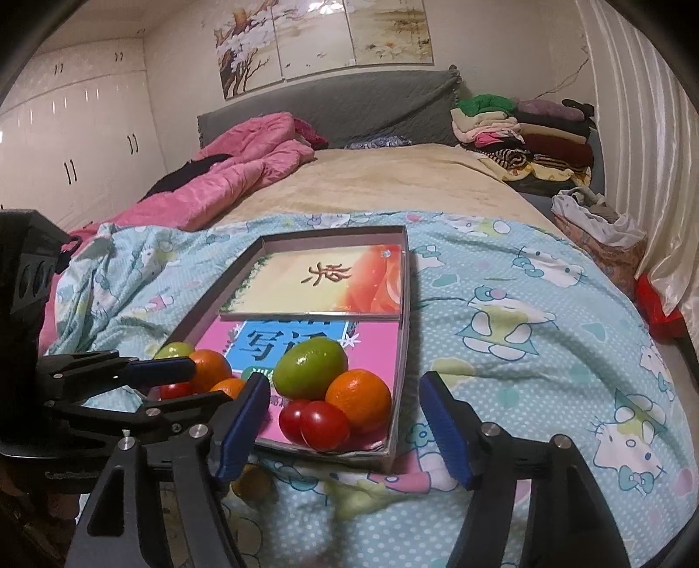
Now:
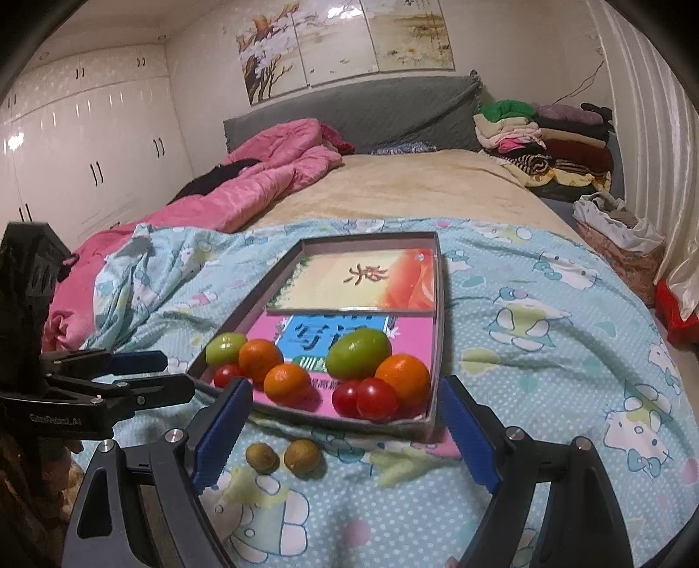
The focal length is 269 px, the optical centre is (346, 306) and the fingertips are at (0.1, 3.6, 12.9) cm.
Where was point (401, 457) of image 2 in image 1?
[358, 490]
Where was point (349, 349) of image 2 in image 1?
[296, 364]
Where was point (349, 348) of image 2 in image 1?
[296, 363]
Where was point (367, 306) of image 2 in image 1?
[325, 310]
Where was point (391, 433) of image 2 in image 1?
[344, 464]
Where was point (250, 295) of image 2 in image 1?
[202, 299]
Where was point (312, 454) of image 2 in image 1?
[261, 482]
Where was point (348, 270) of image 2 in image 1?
[307, 269]
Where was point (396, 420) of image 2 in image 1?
[347, 452]
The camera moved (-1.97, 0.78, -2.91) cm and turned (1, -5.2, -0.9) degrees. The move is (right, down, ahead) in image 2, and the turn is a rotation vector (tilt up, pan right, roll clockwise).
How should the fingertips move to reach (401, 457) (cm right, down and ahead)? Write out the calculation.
In image 1: (358, 490)
Lens distortion: too large to triangulate
Estimated depth ≈ 15.4 cm
Right of the camera ≈ 3.6 cm
Down from the camera ≈ 9.9 cm
Offset = (right, down, depth) - fingertips = (3.6, 9.9, 15.4) - (0.1, 3.6, 12.9) = (3.5, 6.3, 2.5) cm
Between the fingers? no
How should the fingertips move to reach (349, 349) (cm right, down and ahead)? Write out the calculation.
In image 1: (296, 364)
Lens distortion: small
With the camera's turn undone = (296, 364) rotated by (-1, 5.2, 0.9) degrees = (320, 368)
Parallax in x = 320 - 349 = -29 px
Pixels from centre = 320 - 346 = -26 px
Depth = (focal length · move right - pixels from centre · move ahead) / parallax = (269 · (-1.97) - (-26) · (-2.91)) / (-29) = (-529.93 - 75.66) / (-29) = -605.59 / (-29) = 20.9 cm
Right of the camera = (x - centre x) · depth / focal length = (349 - 346) · 20.9 / 269 = 0.2 cm
Down from the camera = (y - centre y) · depth / focal length = (349 - 306) · 20.9 / 269 = 3.3 cm
Offset = (right, down, depth) - fingertips = (0.2, 3.3, 20.9) - (0.1, 3.6, 12.9) = (0.1, -0.3, 8.0) cm
Between the fingers? no
